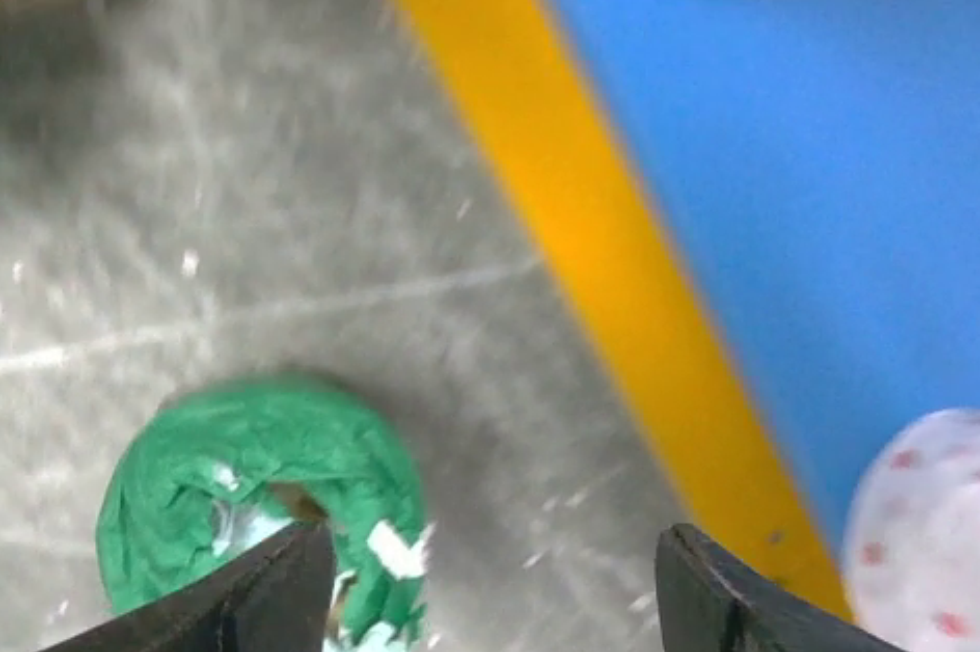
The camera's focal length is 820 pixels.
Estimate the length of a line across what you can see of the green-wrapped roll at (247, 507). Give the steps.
Real size ≈ 10.9 cm
Opposite edges: (120, 460), (423, 574)
Apparent size = √((423 − 120)² + (574 − 460)²) = 324 px
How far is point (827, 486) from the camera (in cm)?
32.9
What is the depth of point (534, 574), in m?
0.449
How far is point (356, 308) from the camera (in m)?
0.393
